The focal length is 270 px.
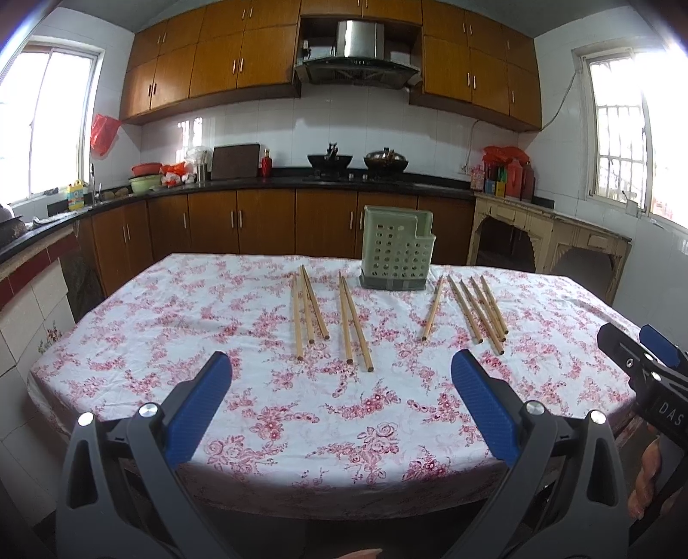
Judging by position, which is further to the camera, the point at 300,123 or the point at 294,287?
the point at 300,123

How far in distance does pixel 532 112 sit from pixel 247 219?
94.20 inches

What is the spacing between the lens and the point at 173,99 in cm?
135.0

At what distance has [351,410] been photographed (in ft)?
0.758

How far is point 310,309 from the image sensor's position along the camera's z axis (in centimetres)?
40.2

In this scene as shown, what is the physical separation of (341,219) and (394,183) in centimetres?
42.7

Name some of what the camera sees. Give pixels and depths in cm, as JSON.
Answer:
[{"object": "table", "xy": [129, 344], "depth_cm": 26.6}, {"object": "floral tablecloth", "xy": [280, 413], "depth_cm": 22.0}]

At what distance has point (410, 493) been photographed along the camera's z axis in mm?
162

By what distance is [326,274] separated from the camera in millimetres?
537

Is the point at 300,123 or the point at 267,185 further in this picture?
the point at 300,123

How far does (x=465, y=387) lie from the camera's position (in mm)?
100

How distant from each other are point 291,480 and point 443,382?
0.626 ft

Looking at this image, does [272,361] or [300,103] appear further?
[300,103]

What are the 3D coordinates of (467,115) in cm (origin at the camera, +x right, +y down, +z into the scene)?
(105.6, -140.5, 174.4)

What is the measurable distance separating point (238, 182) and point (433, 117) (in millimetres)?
1626

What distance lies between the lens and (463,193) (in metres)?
1.587

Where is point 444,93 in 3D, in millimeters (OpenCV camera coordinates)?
(716, -1319, 1413)

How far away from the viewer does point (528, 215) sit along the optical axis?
0.959 metres
